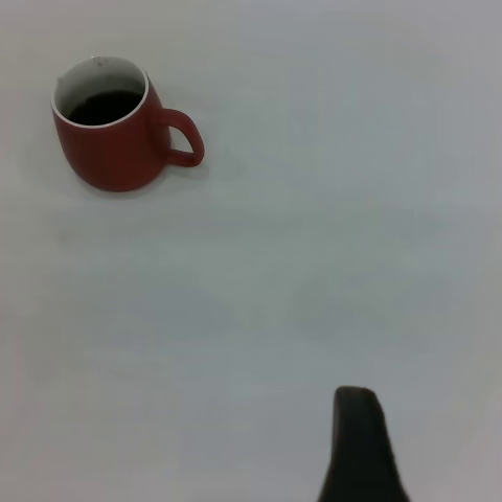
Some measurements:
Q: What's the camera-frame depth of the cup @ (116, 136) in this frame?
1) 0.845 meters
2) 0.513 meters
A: 2
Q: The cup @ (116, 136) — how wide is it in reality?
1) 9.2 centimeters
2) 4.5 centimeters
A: 1
